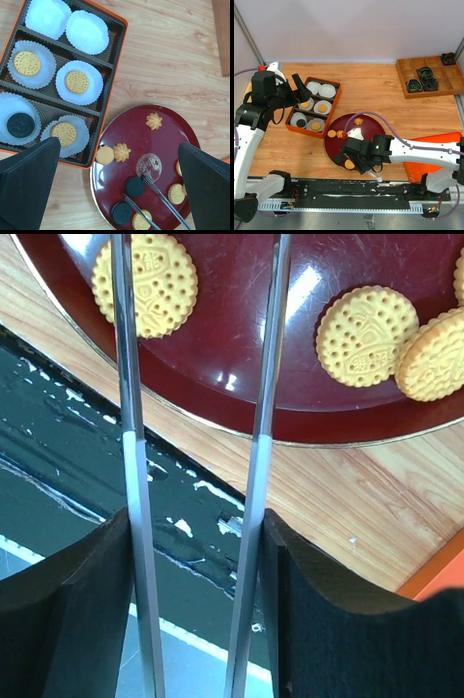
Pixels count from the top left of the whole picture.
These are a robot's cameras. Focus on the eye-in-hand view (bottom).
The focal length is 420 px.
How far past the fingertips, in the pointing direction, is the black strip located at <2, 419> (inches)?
3.6 in.
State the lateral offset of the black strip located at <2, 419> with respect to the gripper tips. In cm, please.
11.7 cm to the left.
